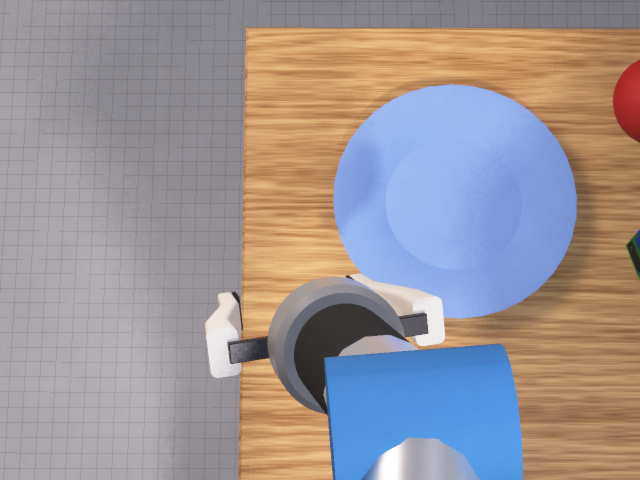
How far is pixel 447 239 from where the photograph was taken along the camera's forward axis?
0.983 m

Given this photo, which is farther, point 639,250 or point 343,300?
point 639,250

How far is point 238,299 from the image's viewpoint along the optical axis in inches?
32.61

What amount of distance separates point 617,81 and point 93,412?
0.863 meters

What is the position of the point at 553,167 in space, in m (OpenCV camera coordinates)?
(0.171, -0.053, 0.987)

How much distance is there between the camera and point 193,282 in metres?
1.658

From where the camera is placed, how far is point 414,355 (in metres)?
0.560

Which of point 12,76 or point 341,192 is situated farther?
point 12,76

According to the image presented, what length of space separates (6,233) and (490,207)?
856 millimetres

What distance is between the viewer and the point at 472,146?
100.1 cm

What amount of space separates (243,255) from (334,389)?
44.8cm

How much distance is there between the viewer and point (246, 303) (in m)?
0.974

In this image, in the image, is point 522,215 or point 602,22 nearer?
point 522,215

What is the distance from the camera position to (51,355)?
5.365ft

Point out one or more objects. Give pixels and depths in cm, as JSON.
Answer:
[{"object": "plate", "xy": [456, 198], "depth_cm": 99.0}]

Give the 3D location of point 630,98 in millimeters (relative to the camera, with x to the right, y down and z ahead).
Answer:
(220, -100, 958)

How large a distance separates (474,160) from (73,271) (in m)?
0.790

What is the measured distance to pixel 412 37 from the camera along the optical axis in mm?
1027
